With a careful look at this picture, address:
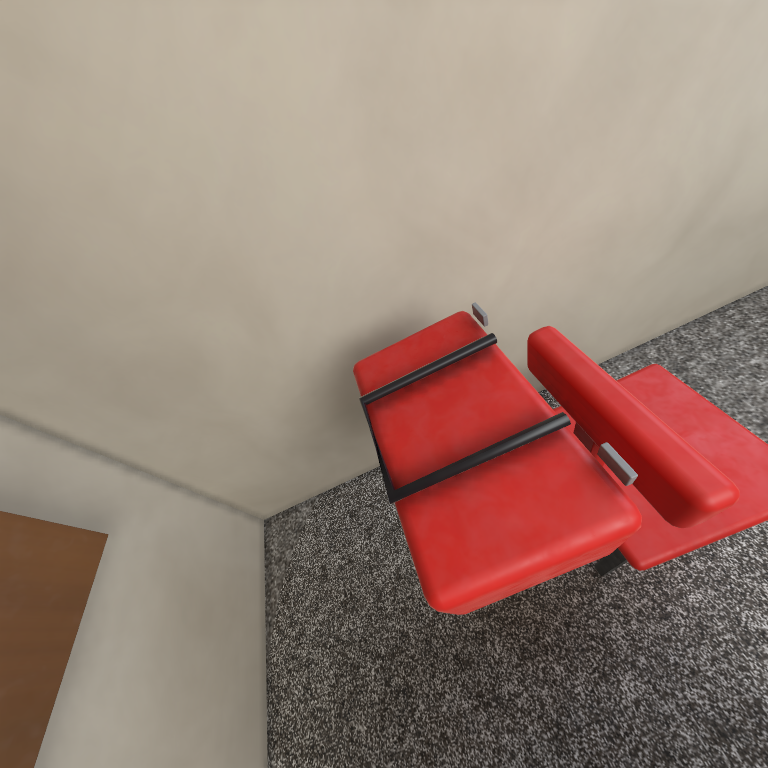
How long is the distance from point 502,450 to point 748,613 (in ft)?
3.71

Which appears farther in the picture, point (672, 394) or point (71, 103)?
point (672, 394)

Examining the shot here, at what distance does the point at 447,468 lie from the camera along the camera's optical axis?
1.486 feet

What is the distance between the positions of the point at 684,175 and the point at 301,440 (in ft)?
4.96

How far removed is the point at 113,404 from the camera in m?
0.89

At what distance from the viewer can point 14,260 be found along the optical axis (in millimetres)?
601

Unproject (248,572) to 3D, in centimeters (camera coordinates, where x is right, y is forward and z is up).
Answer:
(-60.1, 136.0, -83.7)

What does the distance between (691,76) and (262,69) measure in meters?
0.96

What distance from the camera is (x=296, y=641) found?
1.24m

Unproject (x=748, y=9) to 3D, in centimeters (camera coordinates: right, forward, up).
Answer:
(77.7, 65.3, 79.8)

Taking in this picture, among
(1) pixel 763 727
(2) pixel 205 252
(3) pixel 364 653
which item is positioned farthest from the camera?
(3) pixel 364 653

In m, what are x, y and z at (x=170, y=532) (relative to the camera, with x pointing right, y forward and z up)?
(-0.770, 1.105, -0.536)

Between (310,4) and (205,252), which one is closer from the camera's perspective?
(310,4)

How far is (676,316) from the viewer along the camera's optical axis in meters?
1.38

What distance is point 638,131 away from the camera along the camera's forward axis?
30.15 inches

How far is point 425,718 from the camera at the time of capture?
3.228 ft

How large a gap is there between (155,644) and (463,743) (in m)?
0.97

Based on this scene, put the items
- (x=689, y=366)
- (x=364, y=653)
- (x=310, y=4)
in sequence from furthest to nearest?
(x=689, y=366), (x=364, y=653), (x=310, y=4)

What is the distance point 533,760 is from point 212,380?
1423 mm

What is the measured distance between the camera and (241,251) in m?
0.70

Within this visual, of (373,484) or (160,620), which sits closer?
(160,620)

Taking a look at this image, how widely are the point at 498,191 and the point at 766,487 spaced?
893 mm

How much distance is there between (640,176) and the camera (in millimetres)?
853
